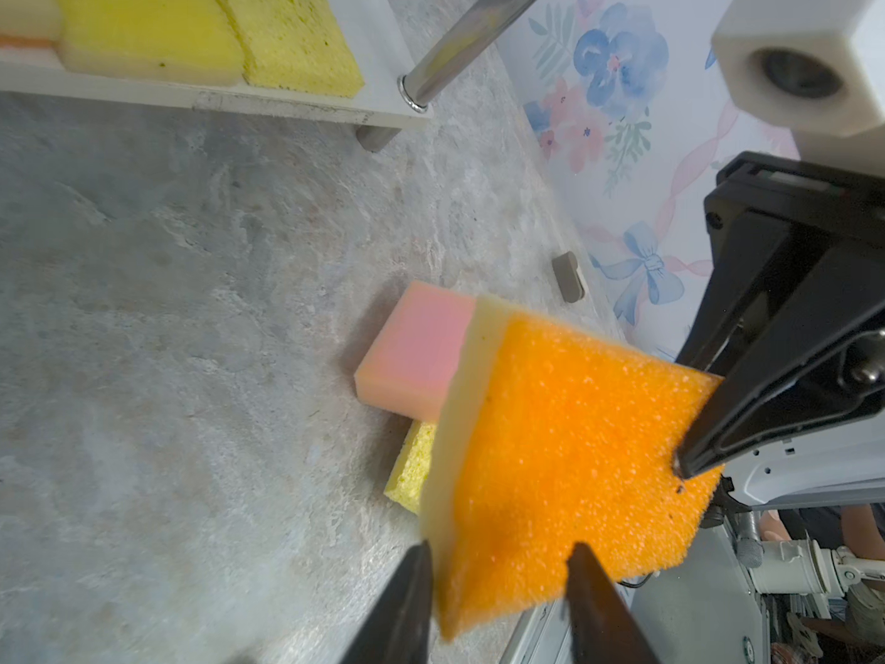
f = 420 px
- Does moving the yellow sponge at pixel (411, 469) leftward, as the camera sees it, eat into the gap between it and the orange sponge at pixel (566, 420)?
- no
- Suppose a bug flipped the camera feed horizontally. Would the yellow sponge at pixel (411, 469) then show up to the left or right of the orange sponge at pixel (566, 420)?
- right
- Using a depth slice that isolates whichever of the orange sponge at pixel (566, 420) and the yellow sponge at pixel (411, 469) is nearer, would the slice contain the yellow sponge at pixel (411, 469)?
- no
